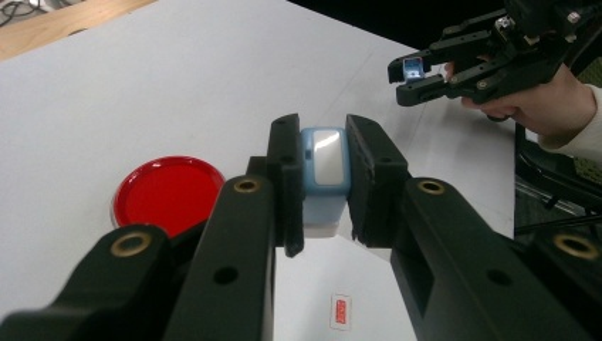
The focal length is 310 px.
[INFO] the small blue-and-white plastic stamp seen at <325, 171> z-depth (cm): 10.2
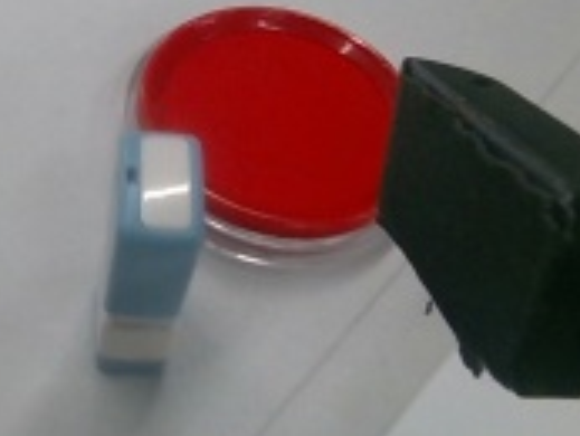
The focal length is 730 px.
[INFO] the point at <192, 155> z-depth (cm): 13.0
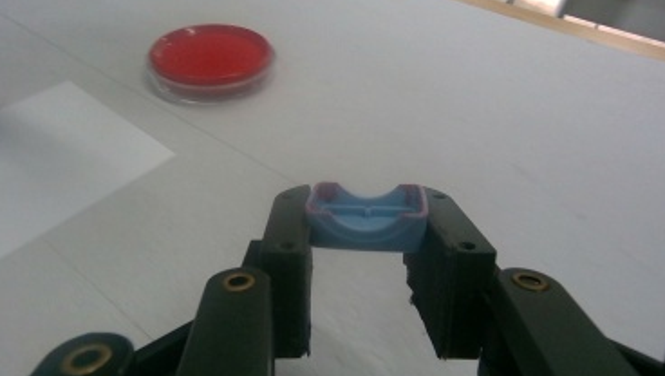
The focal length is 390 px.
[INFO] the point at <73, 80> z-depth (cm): 23.9
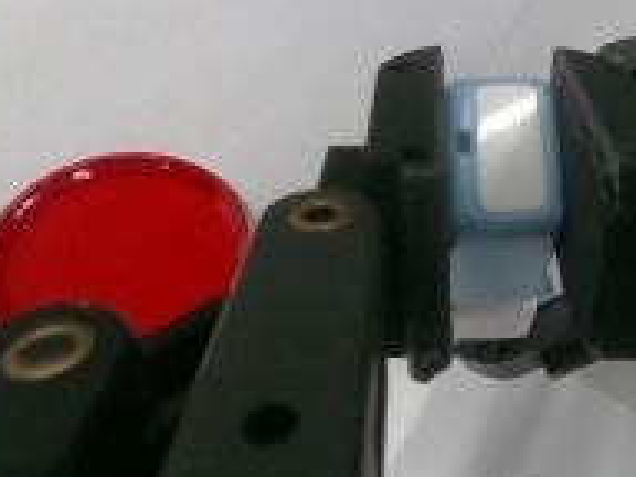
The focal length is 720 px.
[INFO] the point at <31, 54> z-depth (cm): 29.3
